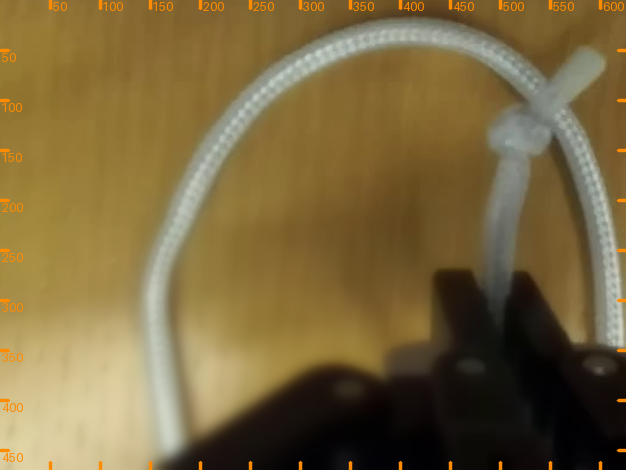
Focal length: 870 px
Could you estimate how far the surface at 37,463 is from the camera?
199 mm

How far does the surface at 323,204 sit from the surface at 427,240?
25 mm

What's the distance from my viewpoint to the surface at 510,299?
158 mm

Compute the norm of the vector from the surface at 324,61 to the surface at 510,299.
68 mm

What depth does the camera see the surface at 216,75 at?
193 mm

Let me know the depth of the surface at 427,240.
194 mm

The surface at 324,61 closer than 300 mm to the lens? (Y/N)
Y

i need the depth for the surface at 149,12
192 mm

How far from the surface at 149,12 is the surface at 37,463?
104 mm

